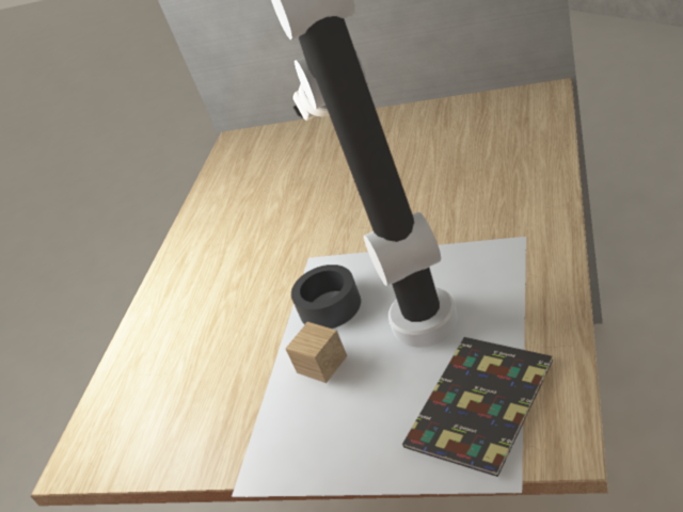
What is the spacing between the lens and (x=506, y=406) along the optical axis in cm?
106.1

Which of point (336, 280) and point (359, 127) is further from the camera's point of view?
point (336, 280)

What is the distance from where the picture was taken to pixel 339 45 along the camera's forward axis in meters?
0.998

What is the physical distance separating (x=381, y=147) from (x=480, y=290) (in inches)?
12.97

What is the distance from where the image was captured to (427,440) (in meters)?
1.057

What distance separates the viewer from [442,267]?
1329 mm

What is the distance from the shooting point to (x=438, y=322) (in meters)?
1.182

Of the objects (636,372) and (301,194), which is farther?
(636,372)

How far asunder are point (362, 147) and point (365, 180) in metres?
0.048

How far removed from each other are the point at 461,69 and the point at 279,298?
68.2 centimetres

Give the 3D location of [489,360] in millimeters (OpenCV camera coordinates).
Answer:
(212, 149, 1132)

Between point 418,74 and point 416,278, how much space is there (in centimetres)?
73.6

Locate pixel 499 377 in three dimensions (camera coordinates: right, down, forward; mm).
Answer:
(221, 169, 1103)

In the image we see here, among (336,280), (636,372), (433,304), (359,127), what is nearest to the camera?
(359,127)

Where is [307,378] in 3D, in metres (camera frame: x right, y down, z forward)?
(-0.051, 0.187, 1.222)

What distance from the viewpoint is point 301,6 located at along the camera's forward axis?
3.158ft

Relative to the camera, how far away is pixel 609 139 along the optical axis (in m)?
2.759

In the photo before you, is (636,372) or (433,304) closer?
(433,304)

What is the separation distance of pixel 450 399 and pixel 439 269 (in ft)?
0.950

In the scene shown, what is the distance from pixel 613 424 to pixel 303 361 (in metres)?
1.020

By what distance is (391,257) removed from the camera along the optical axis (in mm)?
1103

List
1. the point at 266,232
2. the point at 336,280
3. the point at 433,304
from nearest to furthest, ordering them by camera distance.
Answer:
the point at 433,304, the point at 336,280, the point at 266,232

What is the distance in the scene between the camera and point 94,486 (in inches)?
46.43
